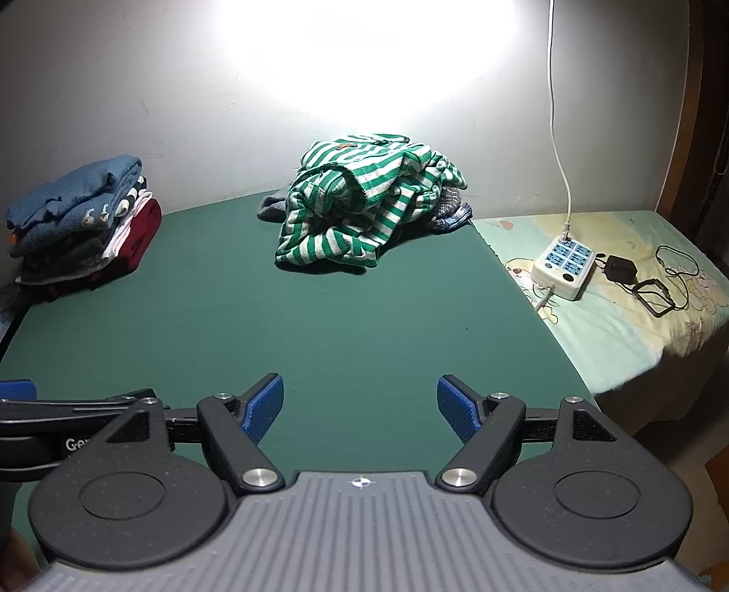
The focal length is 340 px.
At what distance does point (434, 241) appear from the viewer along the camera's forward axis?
0.449m

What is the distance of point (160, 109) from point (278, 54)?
23.5 centimetres

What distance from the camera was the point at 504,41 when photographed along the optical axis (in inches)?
18.98

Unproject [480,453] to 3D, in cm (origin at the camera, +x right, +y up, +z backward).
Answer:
(2.6, -3.4, -6.4)

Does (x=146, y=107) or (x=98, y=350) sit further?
(x=146, y=107)

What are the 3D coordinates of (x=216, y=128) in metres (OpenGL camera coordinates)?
(-0.263, 0.305, -0.520)

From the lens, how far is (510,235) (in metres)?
0.683

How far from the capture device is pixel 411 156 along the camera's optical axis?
0.406 metres

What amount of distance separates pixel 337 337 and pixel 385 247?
0.525ft

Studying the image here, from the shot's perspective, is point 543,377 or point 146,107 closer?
point 543,377

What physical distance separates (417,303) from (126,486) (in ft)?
1.092

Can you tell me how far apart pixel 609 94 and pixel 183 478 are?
39.04 inches

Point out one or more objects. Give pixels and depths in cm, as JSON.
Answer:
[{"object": "green worktop", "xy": [356, 318], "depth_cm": 34.8}, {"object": "bed sheet", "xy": [638, 328], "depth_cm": 45.5}, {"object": "power strip", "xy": [565, 264], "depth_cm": 54.6}, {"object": "crumpled green-striped garment", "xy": [364, 205], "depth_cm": 40.2}]

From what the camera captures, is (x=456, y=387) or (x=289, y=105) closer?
(x=456, y=387)

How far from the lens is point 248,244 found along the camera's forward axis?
0.471 m

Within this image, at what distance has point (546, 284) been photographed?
537mm

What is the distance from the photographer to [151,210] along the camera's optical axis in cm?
53.2

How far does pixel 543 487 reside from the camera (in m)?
0.048
